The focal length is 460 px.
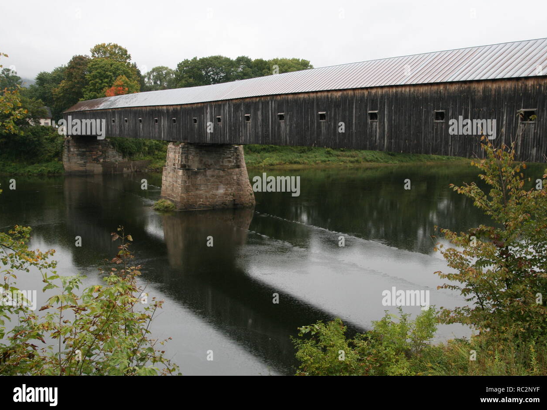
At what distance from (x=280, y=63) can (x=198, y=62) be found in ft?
34.9

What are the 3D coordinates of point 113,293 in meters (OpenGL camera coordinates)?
(-1.63, -0.90, -4.73)

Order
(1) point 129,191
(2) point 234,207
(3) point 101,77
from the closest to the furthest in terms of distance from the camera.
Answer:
(2) point 234,207, (1) point 129,191, (3) point 101,77

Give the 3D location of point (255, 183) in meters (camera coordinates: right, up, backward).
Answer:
(-1.29, 1.59, -34.26)

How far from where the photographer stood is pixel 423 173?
130 ft

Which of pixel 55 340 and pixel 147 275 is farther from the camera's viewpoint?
pixel 147 275

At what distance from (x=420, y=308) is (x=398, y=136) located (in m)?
4.66

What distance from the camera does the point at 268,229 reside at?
19533 mm

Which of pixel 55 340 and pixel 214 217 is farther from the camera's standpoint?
pixel 214 217

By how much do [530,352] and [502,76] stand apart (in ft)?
21.1

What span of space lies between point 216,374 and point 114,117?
2592 cm

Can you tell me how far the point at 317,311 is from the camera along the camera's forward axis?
10852mm

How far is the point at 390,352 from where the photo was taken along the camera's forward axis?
742 cm

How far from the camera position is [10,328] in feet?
32.4

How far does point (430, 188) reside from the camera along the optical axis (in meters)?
30.3

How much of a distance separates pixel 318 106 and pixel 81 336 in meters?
12.0

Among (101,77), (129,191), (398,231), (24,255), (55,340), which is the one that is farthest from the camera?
(101,77)

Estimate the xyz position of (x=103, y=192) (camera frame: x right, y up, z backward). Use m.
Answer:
(-11.14, 0.84, -30.49)

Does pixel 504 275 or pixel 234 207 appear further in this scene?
pixel 234 207

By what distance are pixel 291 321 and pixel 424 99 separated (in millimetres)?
6530

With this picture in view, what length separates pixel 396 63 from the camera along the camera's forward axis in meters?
13.9

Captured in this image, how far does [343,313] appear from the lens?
10.8 metres

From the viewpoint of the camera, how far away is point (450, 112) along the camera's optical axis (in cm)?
1135
